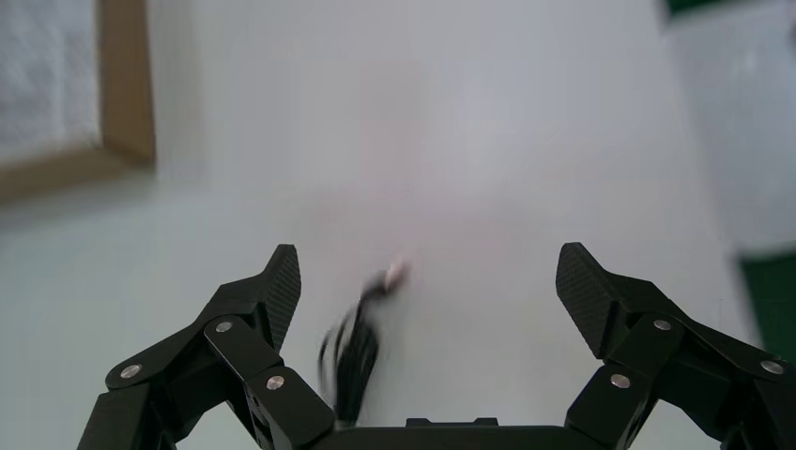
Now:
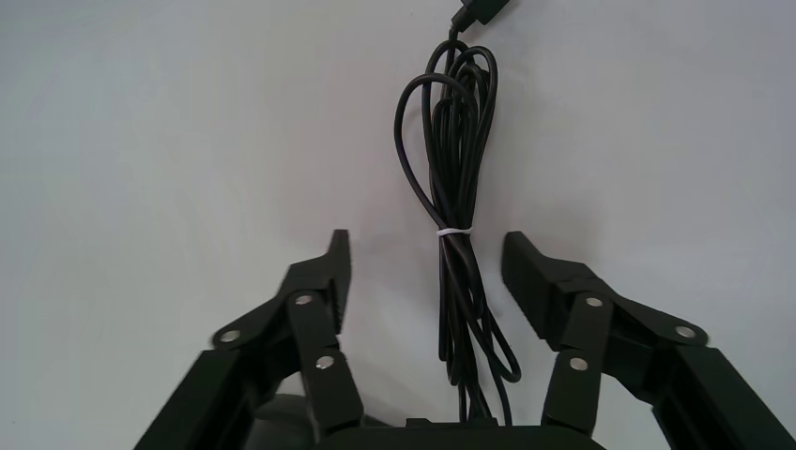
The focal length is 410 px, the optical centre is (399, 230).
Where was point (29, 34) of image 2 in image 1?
[115, 249]
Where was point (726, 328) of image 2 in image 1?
out of view
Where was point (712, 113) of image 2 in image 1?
[504, 380]
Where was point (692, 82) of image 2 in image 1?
[493, 360]
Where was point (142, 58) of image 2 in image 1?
[181, 279]
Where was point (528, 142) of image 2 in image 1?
[403, 377]
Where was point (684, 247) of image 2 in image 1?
out of view
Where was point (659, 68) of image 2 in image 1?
[476, 348]
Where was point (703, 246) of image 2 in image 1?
out of view
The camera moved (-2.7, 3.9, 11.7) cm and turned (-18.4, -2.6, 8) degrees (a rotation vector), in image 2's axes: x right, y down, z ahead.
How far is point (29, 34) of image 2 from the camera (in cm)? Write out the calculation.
Match in image 1: (115, 249)
Lens distortion: small
Corrected for the turn = (115, 249) rotated by (18.4, 2.6, -8) degrees = (132, 155)
Shift in y = 155 - 34 = 121 px
Pixels from centre = 155 - 230 = -75 px
Depth = (focal length · move down - pixels from centre · move ahead) / shift = (410 · 3.9 - (-75) · 11.7) / 121 = (1599 - (-877.5)) / 121 = 2476.5 / 121 = 20.5 cm
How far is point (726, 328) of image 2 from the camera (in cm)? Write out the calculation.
Match in image 1: out of view, so can't triangulate
Depth by eye ≈ 14.9 cm
